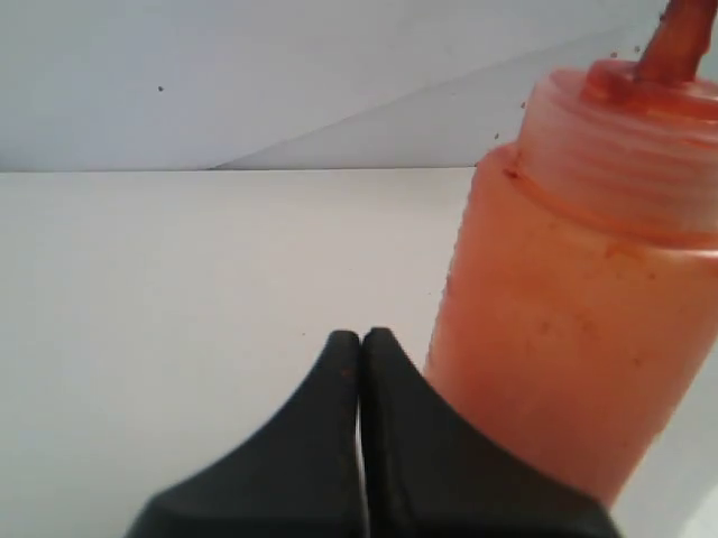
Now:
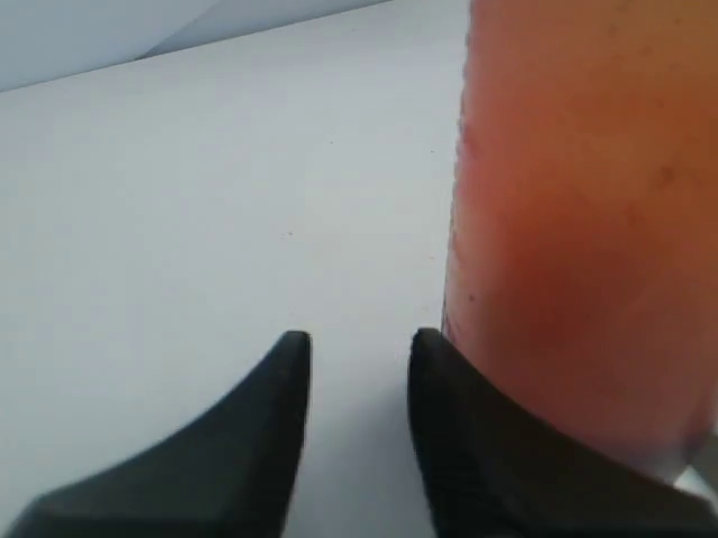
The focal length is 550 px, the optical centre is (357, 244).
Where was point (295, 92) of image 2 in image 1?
[326, 222]
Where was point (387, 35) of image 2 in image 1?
[409, 193]
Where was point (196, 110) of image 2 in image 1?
[244, 219]
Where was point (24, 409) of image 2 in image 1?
[64, 426]
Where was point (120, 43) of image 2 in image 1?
[195, 154]
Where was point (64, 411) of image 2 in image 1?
[96, 434]
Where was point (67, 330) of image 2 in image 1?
[110, 371]
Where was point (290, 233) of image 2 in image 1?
[301, 333]
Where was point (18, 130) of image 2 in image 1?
[98, 205]
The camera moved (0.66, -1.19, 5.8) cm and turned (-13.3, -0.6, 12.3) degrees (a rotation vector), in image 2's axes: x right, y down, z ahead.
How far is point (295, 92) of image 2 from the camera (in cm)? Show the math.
Match in image 1: (326, 222)
Lens distortion: small
Without the rotation = (326, 222) rotated by (13.3, 0.6, -12.3) degrees = (313, 99)
Disparity in x = 313 − 295 = 18 px
Pixels from centre = 313 − 357 = -44 px
Depth = (focal length × move right − pixels from centre × move ahead) / disparity = (550 × 0.66 − (-44) × 5.8) / 18 = (363 − (-255.2)) / 18 = 618.2 / 18 = 34.3 cm
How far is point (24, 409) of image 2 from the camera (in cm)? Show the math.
Match in image 1: (64, 426)
Lens distortion: small
Without the rotation = (64, 426) rotated by (13.3, 0.6, -12.3) degrees = (117, 346)
Disparity in x = 117 − 24 = 93 px
Pixels from centre = 117 − 357 = -240 px
Depth = (focal length × move right − pixels from centre × move ahead) / disparity = (550 × 0.66 − (-240) × 5.8) / 93 = (363 − (-1392)) / 93 = 1755 / 93 = 18.9 cm
